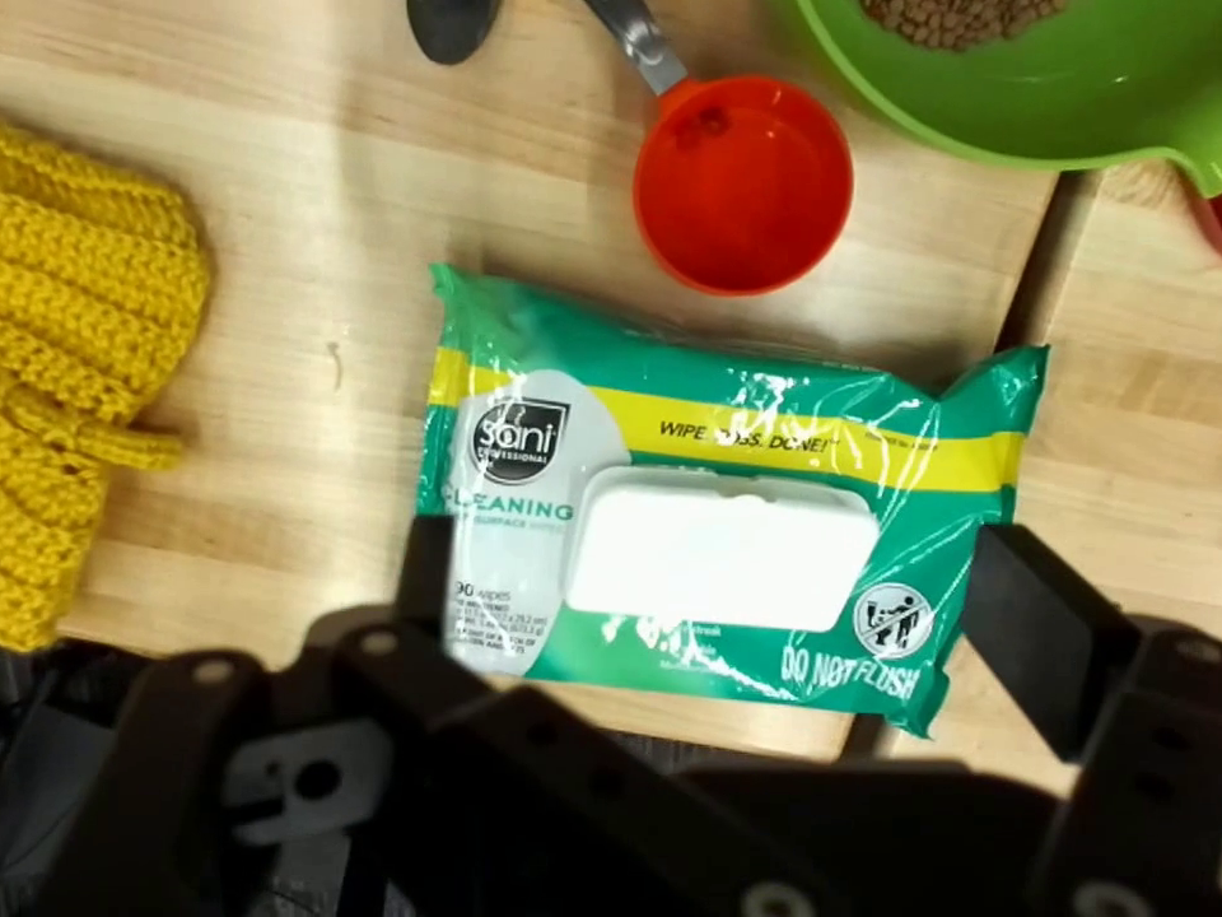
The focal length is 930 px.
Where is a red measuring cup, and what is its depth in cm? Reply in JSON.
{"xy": [742, 184], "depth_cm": 34.6}
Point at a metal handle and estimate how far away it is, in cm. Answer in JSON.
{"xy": [642, 46], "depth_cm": 31.3}
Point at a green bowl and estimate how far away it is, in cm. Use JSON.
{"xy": [1108, 101], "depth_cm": 30.8}
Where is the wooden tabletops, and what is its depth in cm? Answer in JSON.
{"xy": [304, 205], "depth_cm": 35.4}
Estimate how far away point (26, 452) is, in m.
0.352
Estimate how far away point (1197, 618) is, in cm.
42.7
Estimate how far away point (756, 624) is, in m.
0.363
